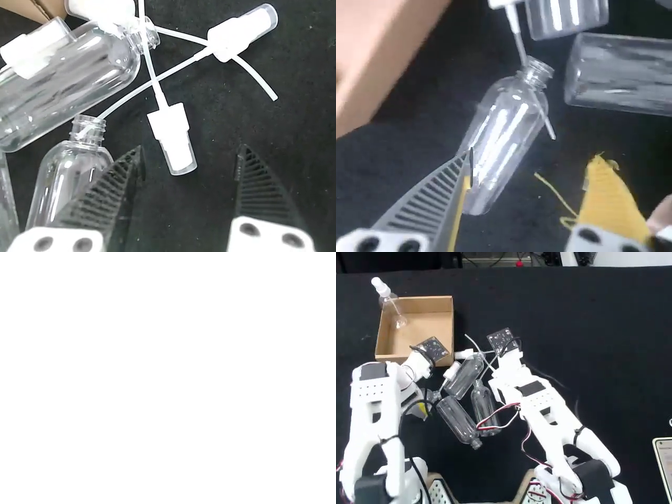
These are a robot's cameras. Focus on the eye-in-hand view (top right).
What's the depth to the spot at pixel (x=558, y=139)? Round it.
=> 18 cm
Is the spot at pixel (x=578, y=186) or the spot at pixel (x=347, y=141) the nearer one?
=> the spot at pixel (x=578, y=186)
Camera-to-spot at pixel (x=579, y=123) range? Round it.
=> 18 cm
Give me the range from the camera to the spot at pixel (x=628, y=149). Round it.
=> 17 cm
